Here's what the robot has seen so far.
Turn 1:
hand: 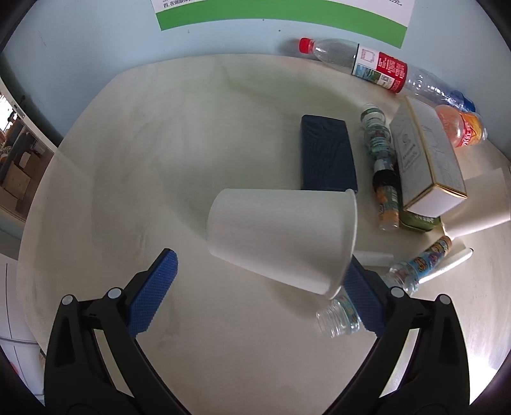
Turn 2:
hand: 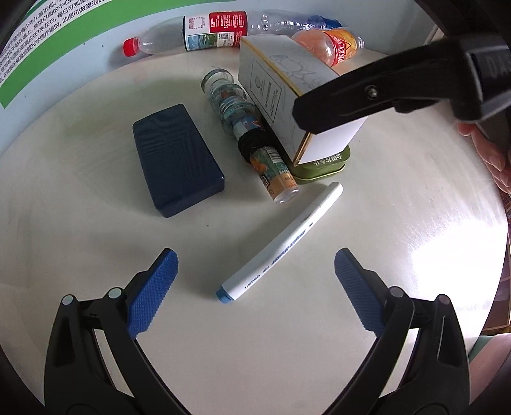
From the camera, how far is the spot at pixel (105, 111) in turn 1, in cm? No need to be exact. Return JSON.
{"value_cm": 29}
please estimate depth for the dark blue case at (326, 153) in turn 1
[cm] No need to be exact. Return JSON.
{"value_cm": 17}
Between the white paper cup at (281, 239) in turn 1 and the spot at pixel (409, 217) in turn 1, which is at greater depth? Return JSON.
{"value": "spot at pixel (409, 217) in turn 1"}
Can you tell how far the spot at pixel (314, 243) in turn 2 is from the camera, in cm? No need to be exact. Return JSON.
{"value_cm": 14}
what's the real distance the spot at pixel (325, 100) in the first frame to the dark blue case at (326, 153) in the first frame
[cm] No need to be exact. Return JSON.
{"value_cm": 12}
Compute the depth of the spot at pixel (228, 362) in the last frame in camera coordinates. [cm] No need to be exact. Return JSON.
{"value_cm": 10}
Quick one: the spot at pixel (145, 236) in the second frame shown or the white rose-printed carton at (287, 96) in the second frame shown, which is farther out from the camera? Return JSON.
{"value": "spot at pixel (145, 236) in the second frame shown"}
